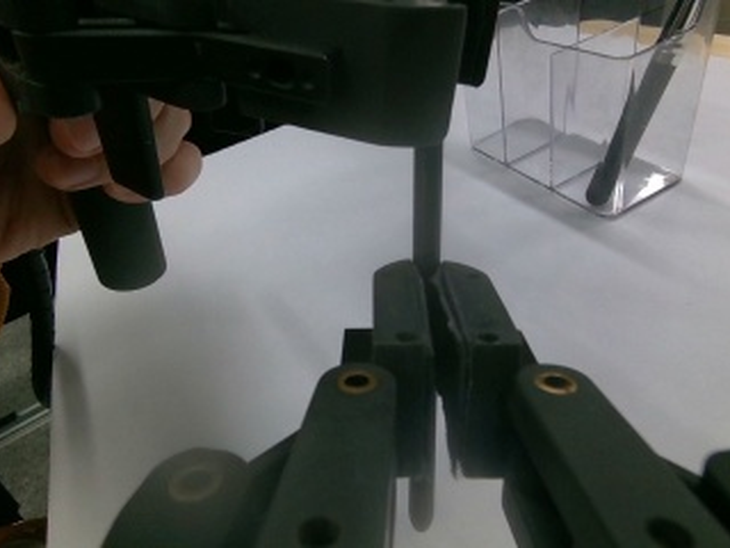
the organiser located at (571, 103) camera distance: 238 mm.
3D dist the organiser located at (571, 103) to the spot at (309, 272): 163 mm.
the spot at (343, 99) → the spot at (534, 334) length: 159 mm.
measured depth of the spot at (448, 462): 181 mm.
